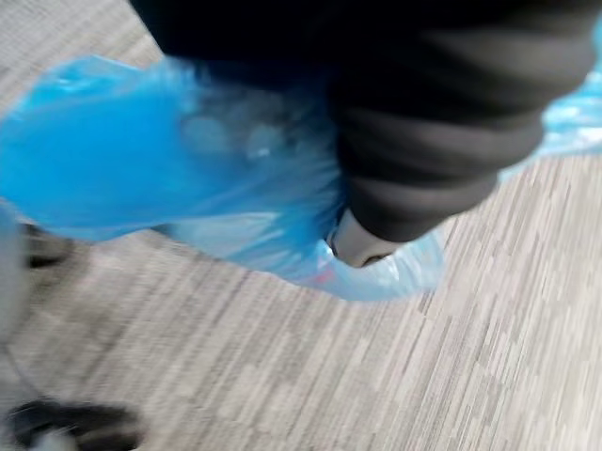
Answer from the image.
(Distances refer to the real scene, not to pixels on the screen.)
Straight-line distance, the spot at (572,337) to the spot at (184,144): 2059 millimetres.
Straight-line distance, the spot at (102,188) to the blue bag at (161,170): 28 millimetres.
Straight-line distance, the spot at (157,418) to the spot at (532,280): 1454 millimetres.
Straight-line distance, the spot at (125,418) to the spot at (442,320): 854 millimetres.
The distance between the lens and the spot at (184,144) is 84 millimetres.
